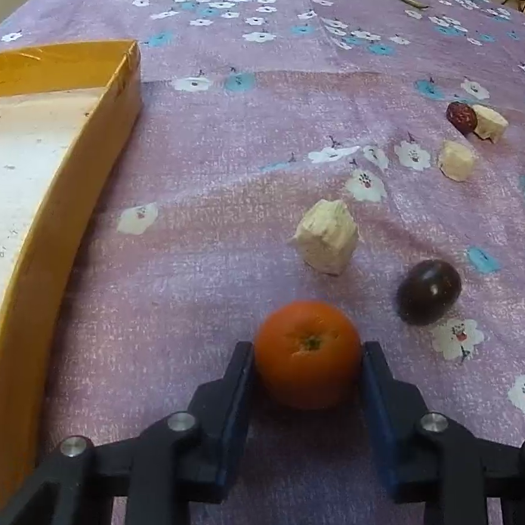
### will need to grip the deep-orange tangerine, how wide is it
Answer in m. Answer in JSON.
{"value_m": 0.032}

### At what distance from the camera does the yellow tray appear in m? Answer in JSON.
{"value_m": 0.095}

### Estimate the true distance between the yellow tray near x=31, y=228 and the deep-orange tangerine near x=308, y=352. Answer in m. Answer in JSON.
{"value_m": 0.097}

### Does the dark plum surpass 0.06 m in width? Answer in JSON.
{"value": false}

